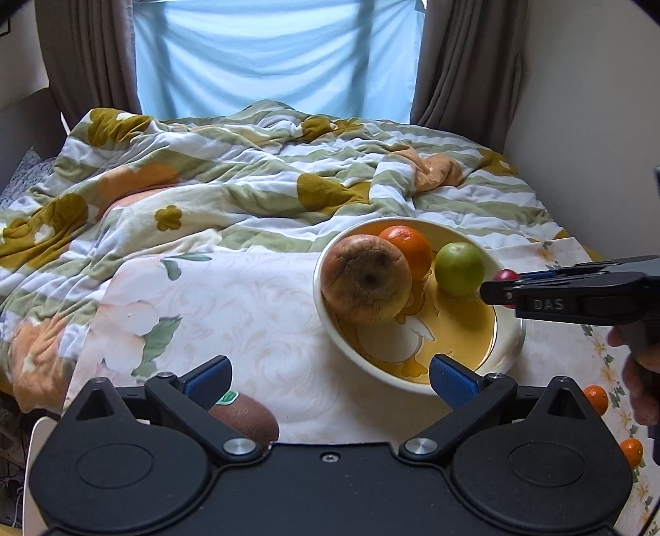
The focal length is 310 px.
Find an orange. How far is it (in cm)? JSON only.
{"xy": [413, 244], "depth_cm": 27.0}
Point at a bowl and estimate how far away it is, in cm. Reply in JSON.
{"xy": [482, 335], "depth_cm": 25.9}
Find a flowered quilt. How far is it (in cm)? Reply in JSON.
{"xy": [276, 177], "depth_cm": 67.6}
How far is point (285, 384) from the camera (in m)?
0.228
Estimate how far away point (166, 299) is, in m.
0.271
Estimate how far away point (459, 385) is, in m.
0.105
